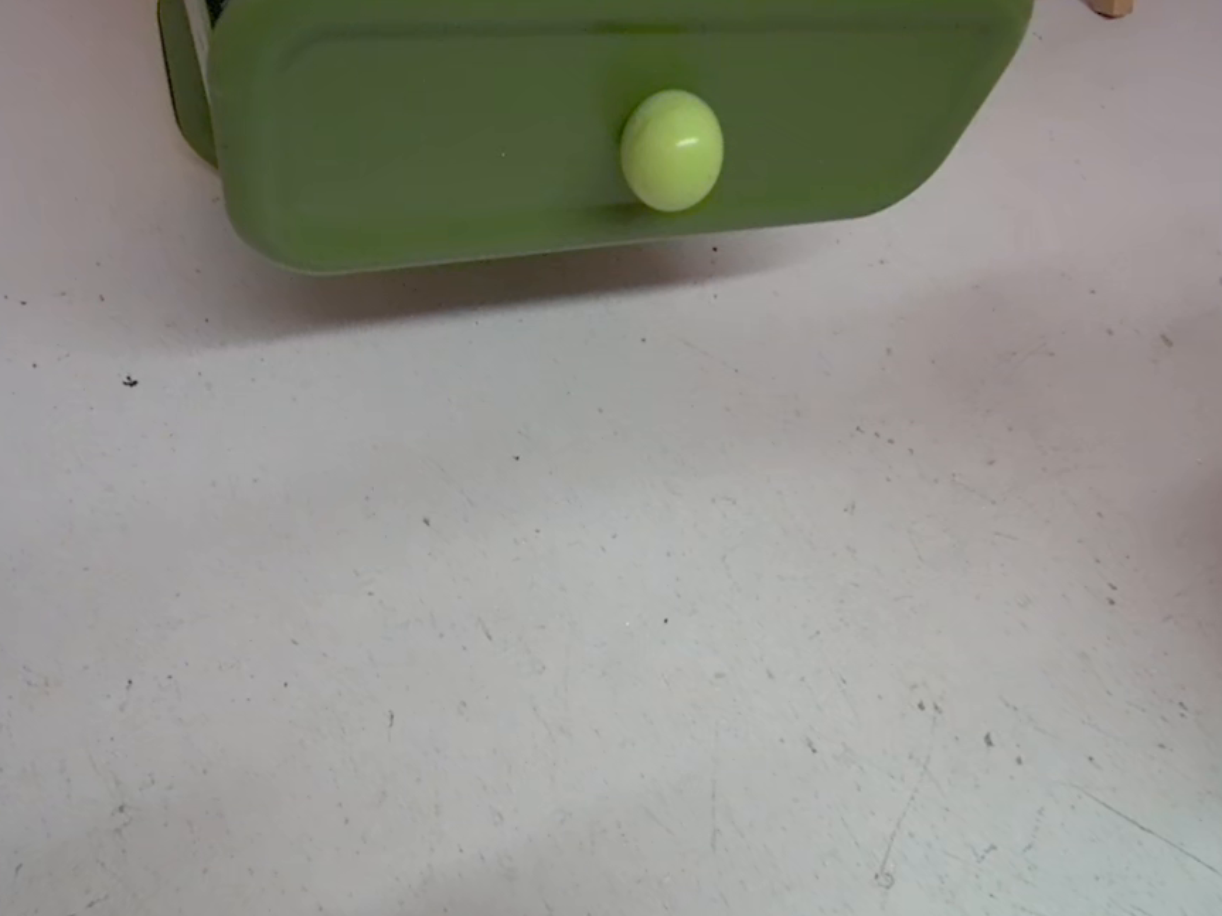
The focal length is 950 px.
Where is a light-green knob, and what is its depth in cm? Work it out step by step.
Position in the image: (674, 143)
Edge pixels: (620, 150), (724, 150)
Size in the image = 724 - 620 = 104 px
Physical size ≈ 2.3 cm
Depth = focal length * physical size / size in the image = 950 * 2.3 / 104 = 21.0 cm
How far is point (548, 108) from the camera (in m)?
0.21
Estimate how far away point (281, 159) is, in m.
0.20
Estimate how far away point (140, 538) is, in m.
0.25
